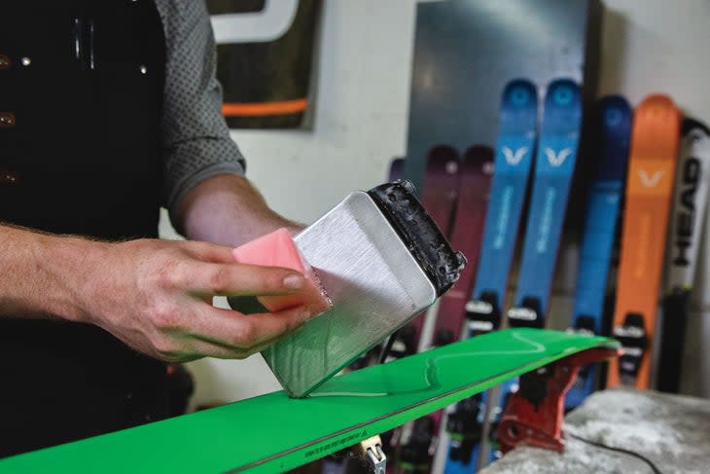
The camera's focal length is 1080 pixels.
depth from camera for the blue ski near 546,216
Measure in m. Digits only.
3.49
Can you estimate how wide the blue ski near 546,216 actually is, in m? Digits only.
0.11
I'm wondering whether the orange ski near 645,236 is less wide than 0.2 m. (yes/no)
yes
